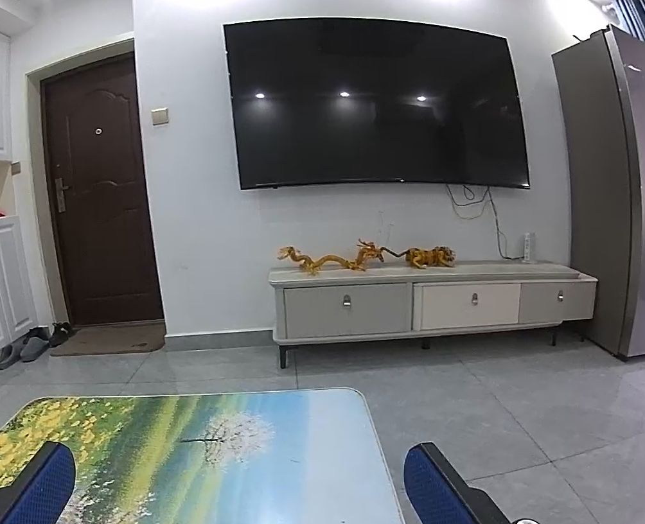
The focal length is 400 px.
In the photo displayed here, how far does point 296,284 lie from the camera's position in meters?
1.72

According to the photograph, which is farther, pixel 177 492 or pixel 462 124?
pixel 462 124

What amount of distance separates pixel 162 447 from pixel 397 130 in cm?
181.6

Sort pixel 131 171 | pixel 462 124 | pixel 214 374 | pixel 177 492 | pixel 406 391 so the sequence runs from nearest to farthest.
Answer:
pixel 177 492
pixel 406 391
pixel 214 374
pixel 462 124
pixel 131 171

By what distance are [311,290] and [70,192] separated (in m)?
1.96

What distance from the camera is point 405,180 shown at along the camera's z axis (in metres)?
1.94

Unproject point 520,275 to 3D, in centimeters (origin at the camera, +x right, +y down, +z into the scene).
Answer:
(102.5, 2.7, 185.5)

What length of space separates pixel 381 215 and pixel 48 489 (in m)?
1.99

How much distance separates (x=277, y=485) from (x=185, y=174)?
1.78 meters

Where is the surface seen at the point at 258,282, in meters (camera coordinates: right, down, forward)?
(-0.325, 0.103, 1.997)

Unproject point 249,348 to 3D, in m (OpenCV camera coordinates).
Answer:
(-0.383, 0.456, 2.031)

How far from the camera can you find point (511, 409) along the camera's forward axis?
134.0 cm

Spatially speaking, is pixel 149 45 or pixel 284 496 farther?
pixel 149 45

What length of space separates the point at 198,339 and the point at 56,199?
159.4cm

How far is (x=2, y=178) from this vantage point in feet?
6.82

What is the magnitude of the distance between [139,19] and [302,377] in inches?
81.98

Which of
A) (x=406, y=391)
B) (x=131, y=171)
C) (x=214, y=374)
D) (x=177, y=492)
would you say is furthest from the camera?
(x=131, y=171)

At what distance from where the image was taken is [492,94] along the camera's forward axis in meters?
1.91

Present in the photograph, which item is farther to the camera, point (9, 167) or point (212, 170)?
point (9, 167)

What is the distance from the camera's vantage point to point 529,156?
6.731 feet

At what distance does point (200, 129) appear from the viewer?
1.86 m

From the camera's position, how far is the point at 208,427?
0.49 meters

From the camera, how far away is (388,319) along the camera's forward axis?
1802 millimetres
